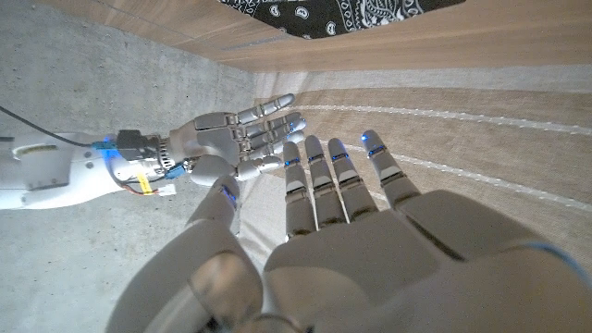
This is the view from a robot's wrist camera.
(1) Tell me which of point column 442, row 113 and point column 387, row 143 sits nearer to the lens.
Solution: Point column 442, row 113.
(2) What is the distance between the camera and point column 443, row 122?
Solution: 18.4 inches.
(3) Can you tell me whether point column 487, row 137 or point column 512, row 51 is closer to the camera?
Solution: Point column 512, row 51.
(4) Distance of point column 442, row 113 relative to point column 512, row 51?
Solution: 5.7 inches.
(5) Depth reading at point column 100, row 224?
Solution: 28.7 inches.
